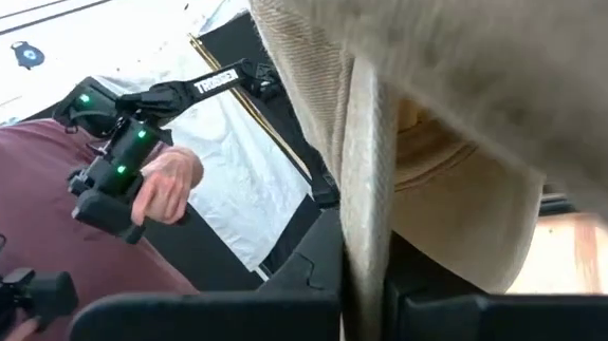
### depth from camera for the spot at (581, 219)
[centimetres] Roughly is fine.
About 50 centimetres.

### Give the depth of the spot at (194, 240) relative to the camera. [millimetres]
About 2033 millimetres.

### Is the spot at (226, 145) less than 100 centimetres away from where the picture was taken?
No.

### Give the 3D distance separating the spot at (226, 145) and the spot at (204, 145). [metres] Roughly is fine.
About 0.16 metres.

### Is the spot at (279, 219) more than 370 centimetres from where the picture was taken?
No.

